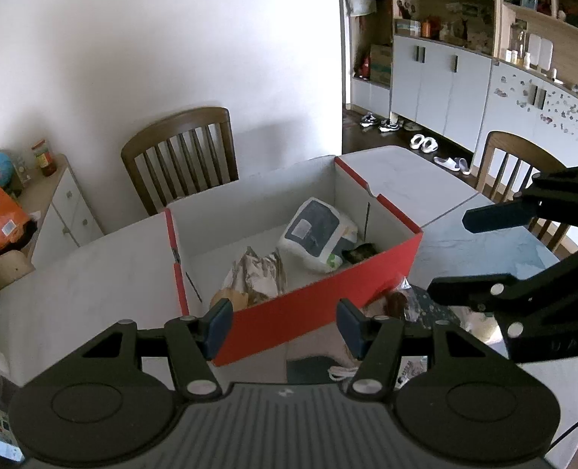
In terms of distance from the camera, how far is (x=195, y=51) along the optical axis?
85.3 centimetres

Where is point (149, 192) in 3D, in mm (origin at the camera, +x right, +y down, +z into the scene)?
(-555, -168, 1021)

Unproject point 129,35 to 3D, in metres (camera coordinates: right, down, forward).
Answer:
(-0.560, -0.708, 0.689)

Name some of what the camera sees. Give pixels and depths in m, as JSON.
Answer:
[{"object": "worktop", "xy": [98, 264], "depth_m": 0.447}, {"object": "crinkly foil bag", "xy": [257, 275], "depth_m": 0.365}, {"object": "red box", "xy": [318, 305], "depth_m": 0.296}]

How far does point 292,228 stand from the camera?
1.310 ft

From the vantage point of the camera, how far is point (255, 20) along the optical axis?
0.870 meters

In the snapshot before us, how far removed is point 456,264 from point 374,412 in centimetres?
42.7

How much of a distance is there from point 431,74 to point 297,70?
1.472 metres

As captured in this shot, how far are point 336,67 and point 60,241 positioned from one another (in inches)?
52.13

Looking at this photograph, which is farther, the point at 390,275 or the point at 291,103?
the point at 291,103

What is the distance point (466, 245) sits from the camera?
1.382 feet

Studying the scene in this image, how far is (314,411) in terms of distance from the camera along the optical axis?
0.169 ft

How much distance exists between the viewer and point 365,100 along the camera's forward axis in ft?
8.904

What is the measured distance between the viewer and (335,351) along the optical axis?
317mm

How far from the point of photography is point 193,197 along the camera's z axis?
0.384m

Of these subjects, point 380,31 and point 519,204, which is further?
point 380,31

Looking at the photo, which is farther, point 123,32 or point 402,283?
point 123,32

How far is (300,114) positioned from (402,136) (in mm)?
1625
